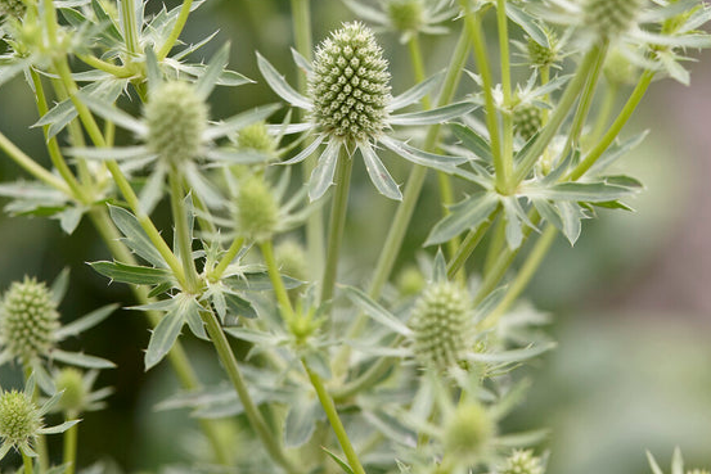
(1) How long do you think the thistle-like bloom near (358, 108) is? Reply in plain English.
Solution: The actual length of the thistle-like bloom near (358, 108) is close to 4 centimeters.
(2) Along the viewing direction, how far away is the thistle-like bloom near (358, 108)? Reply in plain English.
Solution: The thistle-like bloom near (358, 108) sits 27 centimeters from the camera.
